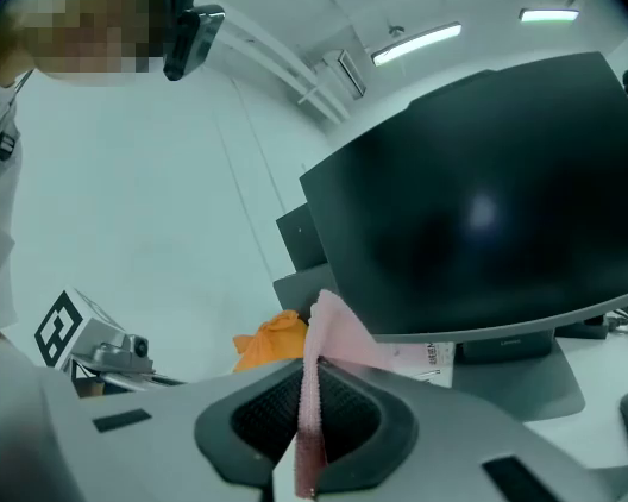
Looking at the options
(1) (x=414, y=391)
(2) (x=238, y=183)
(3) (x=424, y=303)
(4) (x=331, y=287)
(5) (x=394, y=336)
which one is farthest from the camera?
(2) (x=238, y=183)

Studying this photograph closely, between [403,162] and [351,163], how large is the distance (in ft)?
0.244

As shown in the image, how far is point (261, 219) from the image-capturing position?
101.4cm

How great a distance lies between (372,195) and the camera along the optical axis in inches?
9.58

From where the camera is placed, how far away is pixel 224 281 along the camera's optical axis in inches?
28.20

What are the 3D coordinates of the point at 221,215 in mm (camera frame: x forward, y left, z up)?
(812, 443, 177)

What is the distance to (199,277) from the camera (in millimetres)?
633

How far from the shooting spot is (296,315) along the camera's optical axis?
0.422 metres

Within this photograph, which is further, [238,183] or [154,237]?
[238,183]

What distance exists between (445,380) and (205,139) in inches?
53.78

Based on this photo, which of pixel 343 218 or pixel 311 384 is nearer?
pixel 311 384

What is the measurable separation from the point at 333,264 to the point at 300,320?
0.284 metres

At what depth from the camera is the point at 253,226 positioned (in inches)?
37.70

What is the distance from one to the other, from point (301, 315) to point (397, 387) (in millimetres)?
514

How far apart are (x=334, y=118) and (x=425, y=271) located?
116.64 inches

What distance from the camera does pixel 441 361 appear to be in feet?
0.876

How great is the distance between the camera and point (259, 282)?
0.865 metres

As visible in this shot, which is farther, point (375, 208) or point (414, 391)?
point (375, 208)

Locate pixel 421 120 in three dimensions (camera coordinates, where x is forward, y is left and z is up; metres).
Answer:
(0.183, -0.133, 0.165)

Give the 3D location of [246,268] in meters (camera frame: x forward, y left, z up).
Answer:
(0.831, 0.324, -0.080)

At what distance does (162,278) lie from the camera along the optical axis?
51.9 cm

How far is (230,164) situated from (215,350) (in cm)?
97.1

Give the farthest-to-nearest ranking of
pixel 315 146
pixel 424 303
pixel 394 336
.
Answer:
pixel 315 146
pixel 394 336
pixel 424 303
